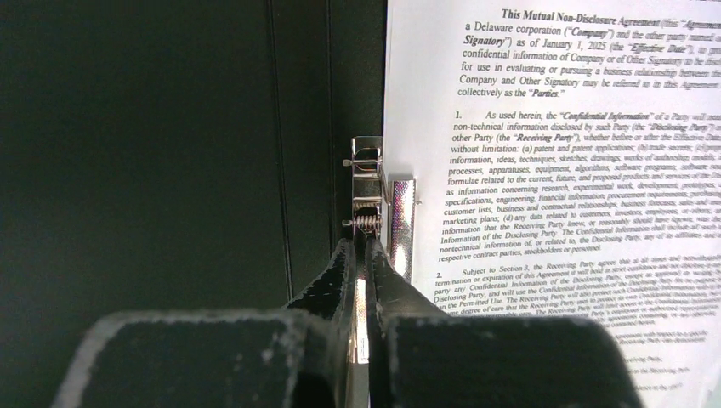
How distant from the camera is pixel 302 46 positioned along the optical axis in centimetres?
16.6

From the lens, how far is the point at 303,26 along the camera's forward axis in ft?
0.536

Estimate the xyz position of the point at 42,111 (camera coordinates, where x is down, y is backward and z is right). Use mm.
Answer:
(-45, -173, -154)

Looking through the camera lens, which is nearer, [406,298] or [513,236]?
[406,298]

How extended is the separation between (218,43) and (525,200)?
0.155 metres

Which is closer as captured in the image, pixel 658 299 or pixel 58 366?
pixel 658 299

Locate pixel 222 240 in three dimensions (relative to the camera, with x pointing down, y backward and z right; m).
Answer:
(0.019, -0.198, -0.077)

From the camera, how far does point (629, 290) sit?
18.6cm

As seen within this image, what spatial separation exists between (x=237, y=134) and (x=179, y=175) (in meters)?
0.038

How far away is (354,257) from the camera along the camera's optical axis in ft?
0.415

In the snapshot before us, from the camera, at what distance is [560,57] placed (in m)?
0.144

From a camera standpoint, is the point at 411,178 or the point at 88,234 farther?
the point at 88,234

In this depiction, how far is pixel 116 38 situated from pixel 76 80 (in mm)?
29

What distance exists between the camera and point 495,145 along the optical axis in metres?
0.151

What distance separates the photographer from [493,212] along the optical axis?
16.0 cm

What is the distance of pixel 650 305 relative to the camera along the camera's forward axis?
0.191 metres

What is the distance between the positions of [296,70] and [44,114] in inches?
4.86
